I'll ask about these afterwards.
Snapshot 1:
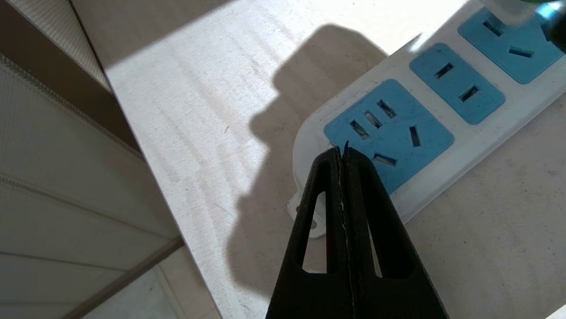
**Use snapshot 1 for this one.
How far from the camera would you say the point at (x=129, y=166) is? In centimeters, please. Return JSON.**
{"result_cm": 57.8}

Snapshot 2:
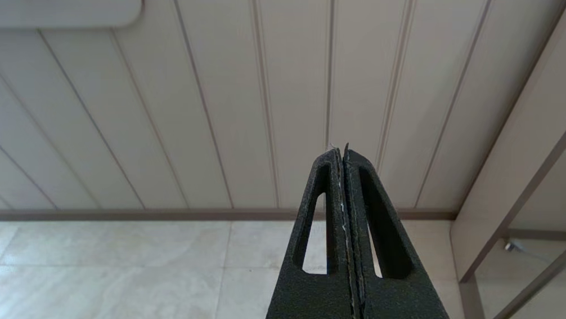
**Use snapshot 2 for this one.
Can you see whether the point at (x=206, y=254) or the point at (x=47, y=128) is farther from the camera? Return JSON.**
{"result": "point at (x=206, y=254)"}

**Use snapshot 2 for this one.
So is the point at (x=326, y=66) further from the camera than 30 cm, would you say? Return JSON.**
{"result": true}

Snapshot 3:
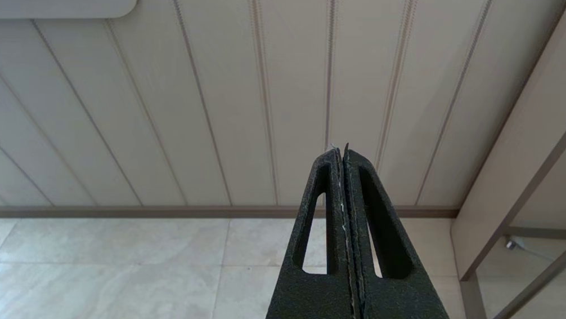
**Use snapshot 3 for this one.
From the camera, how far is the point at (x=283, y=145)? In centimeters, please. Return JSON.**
{"result_cm": 80.9}

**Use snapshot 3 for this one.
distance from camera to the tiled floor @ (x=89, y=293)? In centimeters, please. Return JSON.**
{"result_cm": 88.6}

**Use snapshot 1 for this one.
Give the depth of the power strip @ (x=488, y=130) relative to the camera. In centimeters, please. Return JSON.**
{"result_cm": 13.0}

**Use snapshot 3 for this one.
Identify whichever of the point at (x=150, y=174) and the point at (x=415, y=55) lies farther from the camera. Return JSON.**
{"result": "point at (x=150, y=174)"}

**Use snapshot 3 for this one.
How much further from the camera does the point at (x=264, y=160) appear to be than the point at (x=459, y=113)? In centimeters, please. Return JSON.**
{"result_cm": 13.5}

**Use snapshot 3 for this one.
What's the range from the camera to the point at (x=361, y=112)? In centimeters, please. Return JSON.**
{"result_cm": 72.9}

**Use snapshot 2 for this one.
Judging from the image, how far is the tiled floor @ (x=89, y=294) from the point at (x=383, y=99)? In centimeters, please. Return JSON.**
{"result_cm": 81.3}

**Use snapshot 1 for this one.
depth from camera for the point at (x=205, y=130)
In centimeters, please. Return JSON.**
{"result_cm": 17.9}

